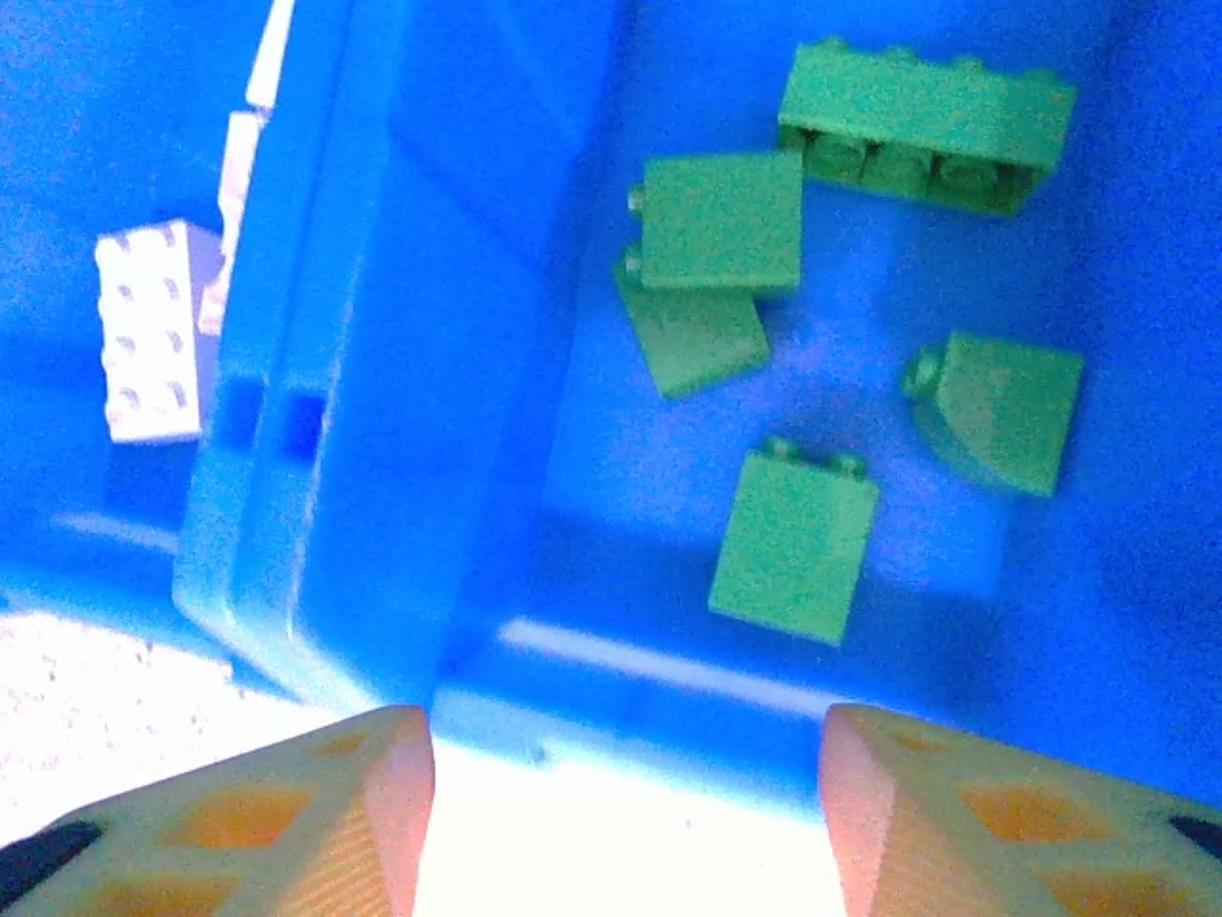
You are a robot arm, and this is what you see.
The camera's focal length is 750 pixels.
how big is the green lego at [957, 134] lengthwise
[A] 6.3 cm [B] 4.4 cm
A

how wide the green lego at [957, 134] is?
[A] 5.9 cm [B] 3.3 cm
B

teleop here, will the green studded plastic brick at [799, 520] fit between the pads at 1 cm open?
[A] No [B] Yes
A

